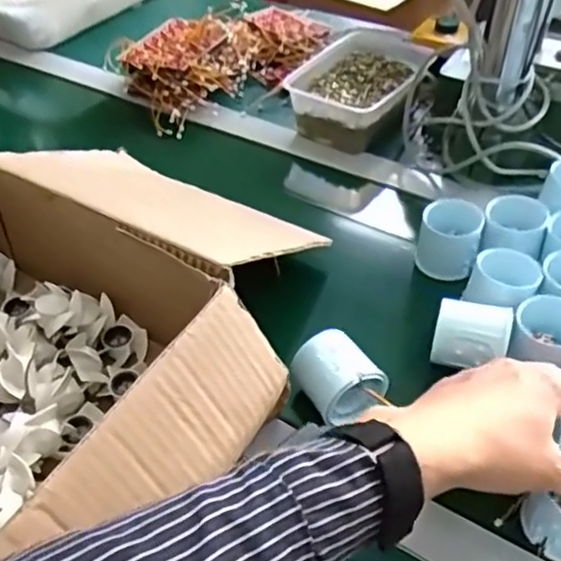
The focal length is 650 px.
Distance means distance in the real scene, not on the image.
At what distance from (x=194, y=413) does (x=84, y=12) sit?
2.710ft

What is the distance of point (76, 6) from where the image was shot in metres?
0.98

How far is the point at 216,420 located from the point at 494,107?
1.489 feet

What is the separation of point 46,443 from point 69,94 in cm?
74.2

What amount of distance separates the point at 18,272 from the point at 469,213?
40.9 centimetres

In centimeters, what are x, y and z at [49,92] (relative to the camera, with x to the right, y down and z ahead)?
(-36.8, -30.0, 103.4)

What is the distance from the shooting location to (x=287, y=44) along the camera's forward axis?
0.88 m

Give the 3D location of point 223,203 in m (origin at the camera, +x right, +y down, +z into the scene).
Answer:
(-0.060, -0.080, 0.685)

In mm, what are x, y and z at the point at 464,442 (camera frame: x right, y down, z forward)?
(95, 84, 340)

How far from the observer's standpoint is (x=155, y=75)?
80.2 centimetres

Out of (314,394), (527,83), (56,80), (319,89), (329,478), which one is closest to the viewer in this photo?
(329,478)

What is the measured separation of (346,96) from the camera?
781 mm

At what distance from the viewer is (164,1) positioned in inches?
45.60

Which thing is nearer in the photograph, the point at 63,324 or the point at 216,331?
the point at 216,331

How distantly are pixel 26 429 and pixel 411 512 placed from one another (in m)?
0.26

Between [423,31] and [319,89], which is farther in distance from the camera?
[423,31]

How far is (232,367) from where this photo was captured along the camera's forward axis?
41.5cm

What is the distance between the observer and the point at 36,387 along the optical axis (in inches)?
17.99

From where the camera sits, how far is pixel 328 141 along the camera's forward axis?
756 mm

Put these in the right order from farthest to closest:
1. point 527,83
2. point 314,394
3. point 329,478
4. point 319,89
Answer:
1. point 319,89
2. point 527,83
3. point 314,394
4. point 329,478

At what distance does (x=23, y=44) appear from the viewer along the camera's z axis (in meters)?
0.95

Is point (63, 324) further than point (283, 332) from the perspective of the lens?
No

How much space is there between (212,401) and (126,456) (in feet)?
0.22
